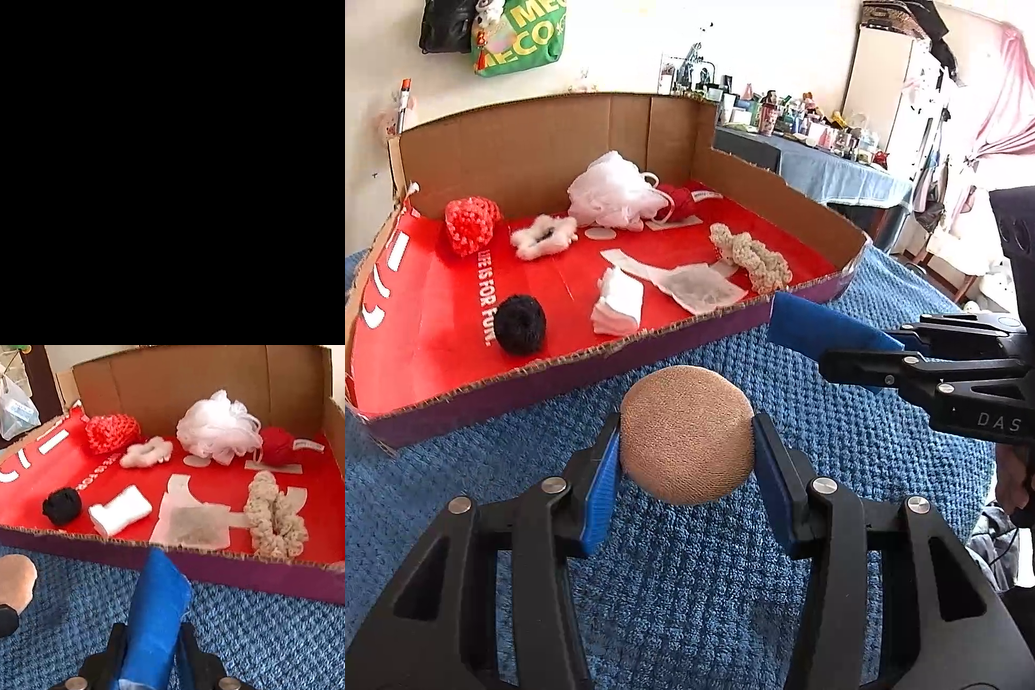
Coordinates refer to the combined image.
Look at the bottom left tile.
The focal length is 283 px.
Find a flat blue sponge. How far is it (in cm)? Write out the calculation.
Pixel: (157, 623)
Endpoints: (127, 624), (177, 638)
Span in pixels = sqrt((177 - 127)^2 + (638 - 624)^2) = 52 px
Actual span: about 2.0 cm
Distance from the camera = focal length * actual span / span in pixels = 283 * 2.0 / 52 = 10.9 cm
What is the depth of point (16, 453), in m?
0.302
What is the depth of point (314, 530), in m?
0.192
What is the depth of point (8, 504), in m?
0.285
